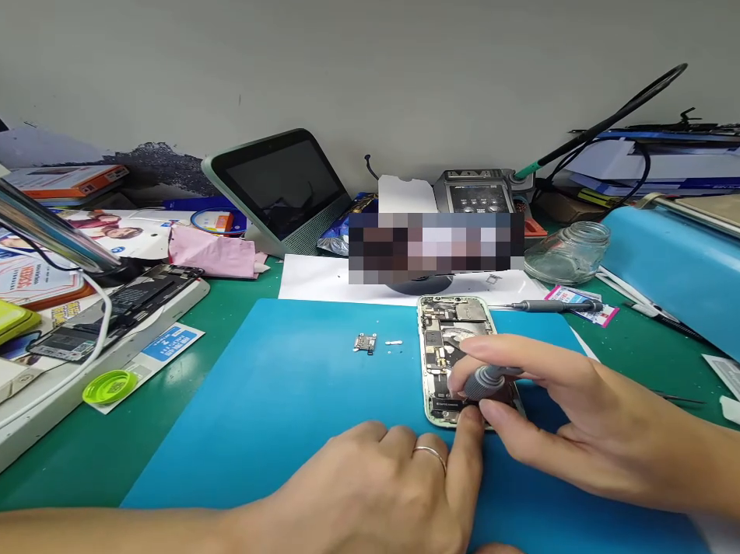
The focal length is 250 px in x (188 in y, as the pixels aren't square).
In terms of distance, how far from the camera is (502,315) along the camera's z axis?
0.821 feet

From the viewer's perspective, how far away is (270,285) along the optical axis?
30.2cm

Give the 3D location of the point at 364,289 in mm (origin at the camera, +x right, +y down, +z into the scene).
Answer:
(-6, 19, 285)

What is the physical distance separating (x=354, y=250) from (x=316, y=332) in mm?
114

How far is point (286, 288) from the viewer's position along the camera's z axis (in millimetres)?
289

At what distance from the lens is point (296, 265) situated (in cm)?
30.4

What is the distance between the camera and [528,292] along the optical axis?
277mm

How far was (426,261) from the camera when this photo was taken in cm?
27.1

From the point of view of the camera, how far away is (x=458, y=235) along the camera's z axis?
27.1 cm

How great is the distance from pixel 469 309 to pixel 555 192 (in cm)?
34.1

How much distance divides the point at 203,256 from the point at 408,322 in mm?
258

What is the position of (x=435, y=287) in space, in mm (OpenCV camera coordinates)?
(78, 16, 287)

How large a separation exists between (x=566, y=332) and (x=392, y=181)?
0.32 meters

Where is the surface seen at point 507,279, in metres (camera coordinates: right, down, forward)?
(0.170, 0.003, 0.298)

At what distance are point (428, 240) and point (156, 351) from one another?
0.31 m

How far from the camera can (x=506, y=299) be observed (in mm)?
265

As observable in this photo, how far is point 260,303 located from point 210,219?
20.8cm

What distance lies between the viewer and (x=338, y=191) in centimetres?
37.0
